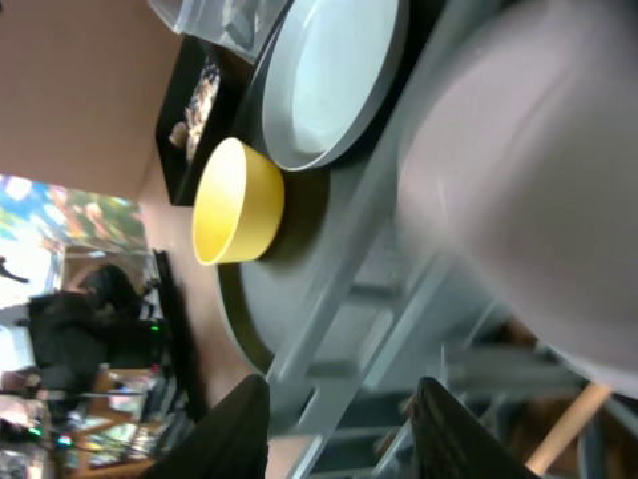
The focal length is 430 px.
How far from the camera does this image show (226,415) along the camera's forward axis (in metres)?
0.073

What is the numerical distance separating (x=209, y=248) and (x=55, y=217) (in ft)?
8.658

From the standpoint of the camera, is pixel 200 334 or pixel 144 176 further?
pixel 144 176

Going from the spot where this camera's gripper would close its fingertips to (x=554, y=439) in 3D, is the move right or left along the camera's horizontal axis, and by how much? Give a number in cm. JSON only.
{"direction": "right", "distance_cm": 8.7}

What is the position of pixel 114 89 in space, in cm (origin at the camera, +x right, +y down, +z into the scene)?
(-41.1, -30.2, 88.4)

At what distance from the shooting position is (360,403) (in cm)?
19.1

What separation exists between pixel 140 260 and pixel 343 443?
2.650 meters

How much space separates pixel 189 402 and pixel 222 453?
0.468 m

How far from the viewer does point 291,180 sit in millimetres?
396

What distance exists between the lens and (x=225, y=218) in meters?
0.454

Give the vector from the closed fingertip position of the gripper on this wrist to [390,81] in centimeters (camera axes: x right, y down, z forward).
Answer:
(4.4, -14.1, 19.3)

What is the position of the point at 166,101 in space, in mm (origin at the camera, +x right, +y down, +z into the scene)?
(-255, -231, 733)

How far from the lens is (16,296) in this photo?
7.692ft

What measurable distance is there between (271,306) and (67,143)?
0.745m

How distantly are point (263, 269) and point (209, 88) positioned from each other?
1.232 ft

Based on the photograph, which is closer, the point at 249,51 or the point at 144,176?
the point at 249,51

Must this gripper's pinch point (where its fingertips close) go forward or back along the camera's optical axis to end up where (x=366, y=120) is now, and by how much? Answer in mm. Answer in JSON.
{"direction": "forward", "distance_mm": 206}

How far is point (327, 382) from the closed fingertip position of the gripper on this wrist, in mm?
85

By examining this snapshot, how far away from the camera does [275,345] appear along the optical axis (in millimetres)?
369

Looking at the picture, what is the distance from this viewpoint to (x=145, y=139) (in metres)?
0.961

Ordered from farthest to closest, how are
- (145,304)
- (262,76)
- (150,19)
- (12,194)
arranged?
(12,194) → (150,19) → (145,304) → (262,76)

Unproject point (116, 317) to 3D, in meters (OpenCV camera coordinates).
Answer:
(-0.249, 0.096, 0.541)

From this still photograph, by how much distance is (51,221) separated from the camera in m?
2.619

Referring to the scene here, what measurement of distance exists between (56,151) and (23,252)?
2116 mm

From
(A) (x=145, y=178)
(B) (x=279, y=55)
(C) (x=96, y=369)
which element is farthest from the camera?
(A) (x=145, y=178)

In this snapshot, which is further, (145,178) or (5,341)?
(145,178)

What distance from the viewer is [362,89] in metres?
0.323
